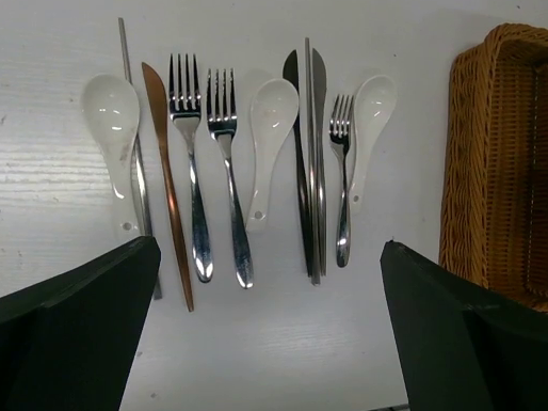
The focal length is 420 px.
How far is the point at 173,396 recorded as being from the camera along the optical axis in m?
0.363

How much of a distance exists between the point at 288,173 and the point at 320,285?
112 millimetres

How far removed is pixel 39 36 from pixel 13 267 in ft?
0.585

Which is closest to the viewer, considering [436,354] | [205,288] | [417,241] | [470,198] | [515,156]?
[436,354]

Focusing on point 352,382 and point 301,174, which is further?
point 352,382

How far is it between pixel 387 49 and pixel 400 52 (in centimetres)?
1.6

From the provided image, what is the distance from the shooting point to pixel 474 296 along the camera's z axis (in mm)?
91

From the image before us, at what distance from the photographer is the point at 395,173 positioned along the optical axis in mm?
427

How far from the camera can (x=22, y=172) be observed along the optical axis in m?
0.322

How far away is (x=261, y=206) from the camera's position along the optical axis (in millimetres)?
380

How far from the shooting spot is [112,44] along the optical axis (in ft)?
1.112

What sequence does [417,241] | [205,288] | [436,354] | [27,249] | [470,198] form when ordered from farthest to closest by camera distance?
1. [417,241]
2. [470,198]
3. [205,288]
4. [27,249]
5. [436,354]

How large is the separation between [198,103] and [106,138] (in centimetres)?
8.1

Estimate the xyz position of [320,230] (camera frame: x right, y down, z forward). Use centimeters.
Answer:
(4.4, 2.3, 39.8)

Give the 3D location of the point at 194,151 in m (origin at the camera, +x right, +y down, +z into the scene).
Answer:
(-0.068, -0.047, 0.362)

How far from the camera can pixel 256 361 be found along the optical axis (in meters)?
0.386

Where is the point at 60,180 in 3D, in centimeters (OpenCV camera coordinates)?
(-16.7, -1.9, 33.0)

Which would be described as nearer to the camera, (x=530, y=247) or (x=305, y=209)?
(x=305, y=209)

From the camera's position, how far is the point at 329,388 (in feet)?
1.349

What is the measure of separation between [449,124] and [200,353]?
34.1cm

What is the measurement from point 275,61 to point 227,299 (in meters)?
0.220

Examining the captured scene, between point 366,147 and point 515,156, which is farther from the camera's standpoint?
point 515,156

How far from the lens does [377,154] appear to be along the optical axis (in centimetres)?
42.0
